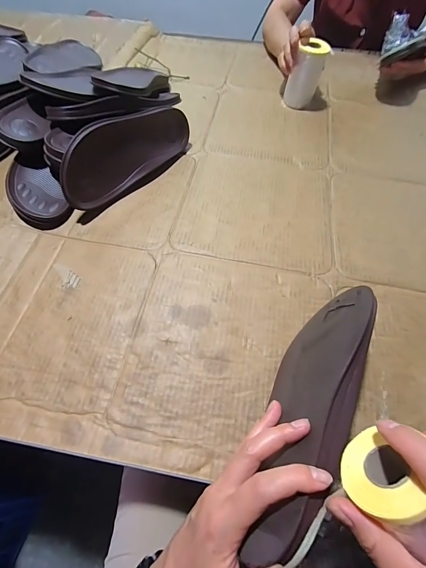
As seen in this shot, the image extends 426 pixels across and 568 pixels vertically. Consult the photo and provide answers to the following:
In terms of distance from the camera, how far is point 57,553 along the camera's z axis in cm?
85.0

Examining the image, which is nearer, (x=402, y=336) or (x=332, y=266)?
(x=402, y=336)

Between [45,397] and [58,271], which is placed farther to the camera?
[58,271]

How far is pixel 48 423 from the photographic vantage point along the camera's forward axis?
300 mm

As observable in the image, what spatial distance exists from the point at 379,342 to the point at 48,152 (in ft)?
1.72

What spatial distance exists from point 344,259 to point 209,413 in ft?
0.91

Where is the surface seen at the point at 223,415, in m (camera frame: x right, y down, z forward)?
(0.011, 0.140, 0.307)

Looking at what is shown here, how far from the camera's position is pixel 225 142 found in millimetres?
562

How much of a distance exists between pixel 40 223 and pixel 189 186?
0.776 ft

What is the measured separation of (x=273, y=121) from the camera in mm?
600

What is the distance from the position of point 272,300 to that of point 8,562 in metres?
1.08

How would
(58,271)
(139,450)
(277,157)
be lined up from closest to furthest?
(139,450)
(58,271)
(277,157)

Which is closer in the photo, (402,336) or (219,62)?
(402,336)

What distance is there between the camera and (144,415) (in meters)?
0.30

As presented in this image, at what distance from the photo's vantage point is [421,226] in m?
0.45

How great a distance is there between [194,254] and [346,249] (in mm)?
221

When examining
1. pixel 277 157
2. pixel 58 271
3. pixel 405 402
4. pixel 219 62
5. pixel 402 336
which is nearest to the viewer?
pixel 405 402

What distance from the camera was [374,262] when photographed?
16.18 inches

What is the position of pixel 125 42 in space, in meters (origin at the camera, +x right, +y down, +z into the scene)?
(-0.217, -0.600, 0.717)

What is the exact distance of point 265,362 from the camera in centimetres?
33.7

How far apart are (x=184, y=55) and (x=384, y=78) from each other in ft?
1.66

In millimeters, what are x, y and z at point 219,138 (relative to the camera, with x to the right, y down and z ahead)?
(13, -286, 568)

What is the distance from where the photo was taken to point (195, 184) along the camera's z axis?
19.45 inches
